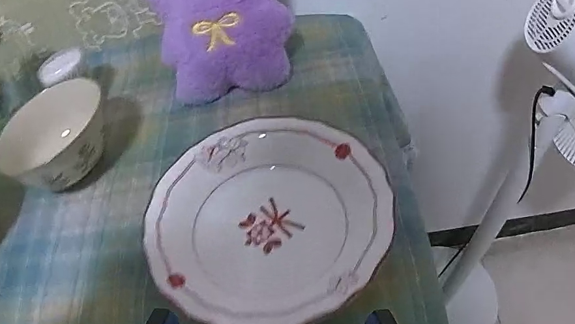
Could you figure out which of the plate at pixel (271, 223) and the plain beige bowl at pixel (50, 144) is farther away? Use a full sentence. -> Comparing the plain beige bowl at pixel (50, 144) and the plate at pixel (271, 223), the more distant object is the plain beige bowl.
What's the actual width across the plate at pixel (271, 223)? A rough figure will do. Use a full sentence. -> The plate at pixel (271, 223) is roughly 0.17 m across.
